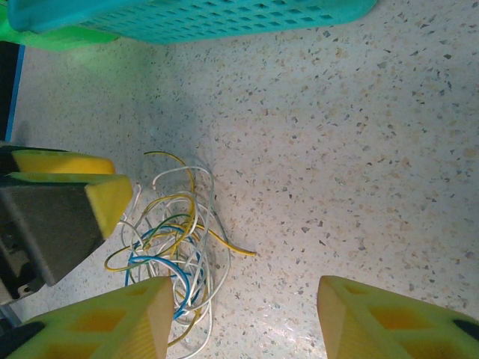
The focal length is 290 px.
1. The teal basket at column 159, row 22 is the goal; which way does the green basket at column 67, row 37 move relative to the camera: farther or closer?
Closer.
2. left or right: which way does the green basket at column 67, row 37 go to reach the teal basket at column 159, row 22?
Right.
